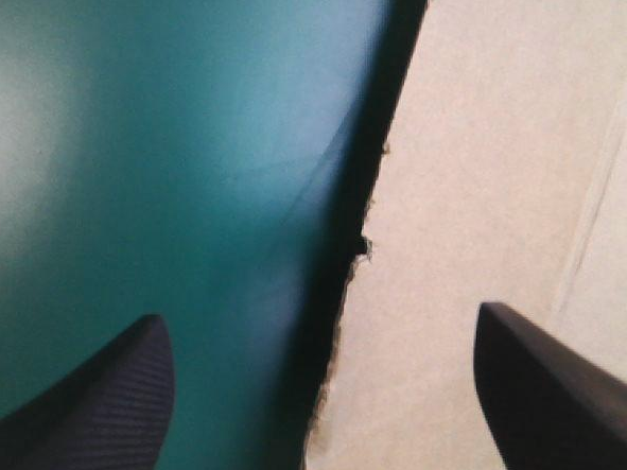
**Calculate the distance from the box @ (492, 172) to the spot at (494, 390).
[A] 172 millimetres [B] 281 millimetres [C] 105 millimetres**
[C] 105 millimetres

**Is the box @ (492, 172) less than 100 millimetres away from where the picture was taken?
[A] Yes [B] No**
[B] No

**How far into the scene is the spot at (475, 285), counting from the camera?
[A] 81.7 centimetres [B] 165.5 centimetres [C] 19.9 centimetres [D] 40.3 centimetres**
[C] 19.9 centimetres

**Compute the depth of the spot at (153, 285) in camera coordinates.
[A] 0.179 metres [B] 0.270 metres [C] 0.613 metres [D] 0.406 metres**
[A] 0.179 metres

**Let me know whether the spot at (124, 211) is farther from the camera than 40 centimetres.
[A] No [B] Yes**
[A] No

